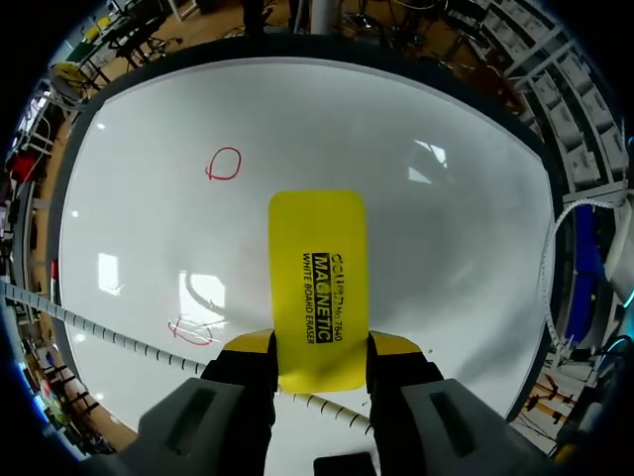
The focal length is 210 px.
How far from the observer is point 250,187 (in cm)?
16.3

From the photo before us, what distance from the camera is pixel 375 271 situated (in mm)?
167

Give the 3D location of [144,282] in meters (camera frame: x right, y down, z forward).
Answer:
(-0.179, 0.039, 0.150)

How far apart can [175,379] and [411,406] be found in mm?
232

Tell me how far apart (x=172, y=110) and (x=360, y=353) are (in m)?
0.293

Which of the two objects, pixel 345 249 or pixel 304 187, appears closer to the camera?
pixel 345 249

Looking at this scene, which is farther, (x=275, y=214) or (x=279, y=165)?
(x=279, y=165)

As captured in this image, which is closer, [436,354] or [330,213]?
[330,213]

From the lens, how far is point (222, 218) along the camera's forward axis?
0.160 m

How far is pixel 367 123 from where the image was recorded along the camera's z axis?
17.4cm

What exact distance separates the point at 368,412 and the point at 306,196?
213mm

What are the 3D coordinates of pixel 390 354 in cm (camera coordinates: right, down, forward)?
(2.8, 4.5, 7.3)

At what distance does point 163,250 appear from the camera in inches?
6.06

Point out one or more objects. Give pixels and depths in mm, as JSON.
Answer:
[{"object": "whiteboard", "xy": [446, 228], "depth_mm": 175}, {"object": "yellow eraser", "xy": [319, 288], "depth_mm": 92}]

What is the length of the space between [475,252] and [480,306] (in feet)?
0.207

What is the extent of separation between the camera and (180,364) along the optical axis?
148 mm

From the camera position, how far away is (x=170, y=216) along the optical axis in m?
0.156

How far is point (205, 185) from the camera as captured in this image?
0.160 m
